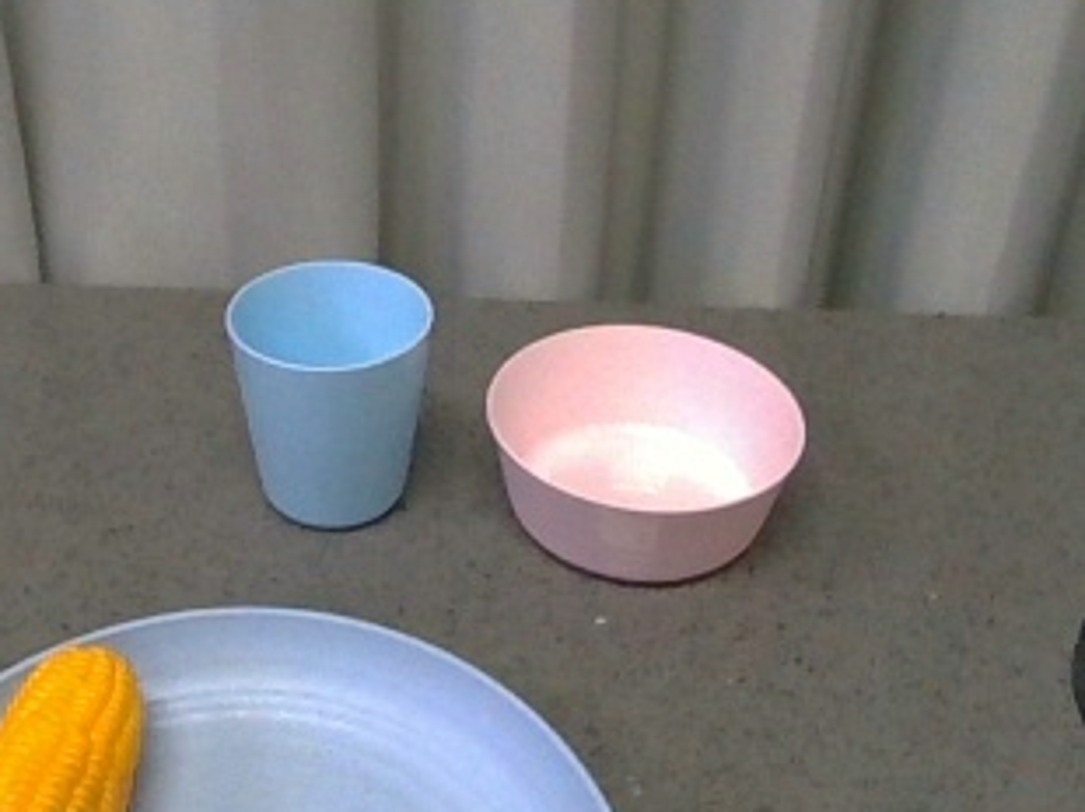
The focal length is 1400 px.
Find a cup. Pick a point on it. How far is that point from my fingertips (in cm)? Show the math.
Where the fingertips would meet: pixel (471, 616), depth ~ 10.0 cm
Cup: pixel (334, 330), depth ~ 56.1 cm
Ahead = object depth - fingertip depth = 56.1 - 10.0 = 46.1 cm
Right of the fingertips ~ -1.9 cm
Down from the fingertips ~ -1.2 cm
Distance = sqrt(ahead**2 + right**2 + down**2) = sqrt(46.1**2 + (-1.9)**2 + (-1.2)**2) = 46.2 cm
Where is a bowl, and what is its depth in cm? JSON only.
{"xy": [652, 442], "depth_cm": 57.5}
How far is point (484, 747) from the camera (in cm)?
42.1
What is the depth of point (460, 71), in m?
0.653
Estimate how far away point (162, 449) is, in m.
0.586
